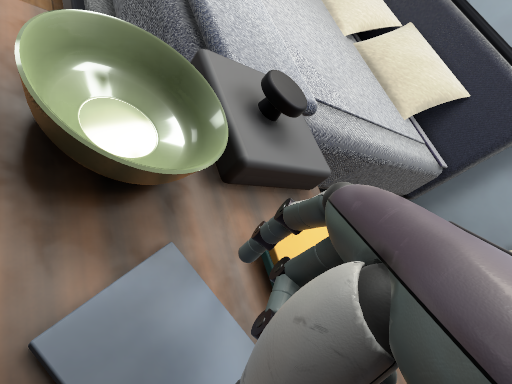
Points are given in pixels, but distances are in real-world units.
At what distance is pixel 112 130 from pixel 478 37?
6.915 feet

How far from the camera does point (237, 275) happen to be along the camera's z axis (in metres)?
0.254

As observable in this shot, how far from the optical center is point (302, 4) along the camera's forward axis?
164.2cm

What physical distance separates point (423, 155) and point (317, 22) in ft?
2.828

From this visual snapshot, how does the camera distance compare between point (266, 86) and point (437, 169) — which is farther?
point (437, 169)

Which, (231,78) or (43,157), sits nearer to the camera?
(43,157)

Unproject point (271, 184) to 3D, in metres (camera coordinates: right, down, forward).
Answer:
(0.016, -0.008, 0.331)

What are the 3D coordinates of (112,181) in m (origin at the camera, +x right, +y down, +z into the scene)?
(-0.102, -0.007, 0.229)

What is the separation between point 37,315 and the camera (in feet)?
0.530

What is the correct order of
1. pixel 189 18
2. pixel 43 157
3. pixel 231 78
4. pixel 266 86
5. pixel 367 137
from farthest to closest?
pixel 367 137 > pixel 189 18 > pixel 231 78 > pixel 266 86 > pixel 43 157

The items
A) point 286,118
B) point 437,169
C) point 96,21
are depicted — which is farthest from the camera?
point 437,169

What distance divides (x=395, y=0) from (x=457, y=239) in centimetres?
246.2

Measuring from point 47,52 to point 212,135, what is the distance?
12.5 cm

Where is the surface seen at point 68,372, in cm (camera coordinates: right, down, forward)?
(-8.8, 8.5, 15.1)

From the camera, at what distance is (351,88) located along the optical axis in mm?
1378

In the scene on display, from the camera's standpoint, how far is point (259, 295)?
10.14 inches

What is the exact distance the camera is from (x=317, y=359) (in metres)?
0.078

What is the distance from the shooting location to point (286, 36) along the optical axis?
119.2 cm

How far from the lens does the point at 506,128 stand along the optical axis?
1601 millimetres

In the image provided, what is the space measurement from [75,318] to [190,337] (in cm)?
6.6

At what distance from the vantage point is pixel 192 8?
797mm

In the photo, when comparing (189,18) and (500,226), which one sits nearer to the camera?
(189,18)
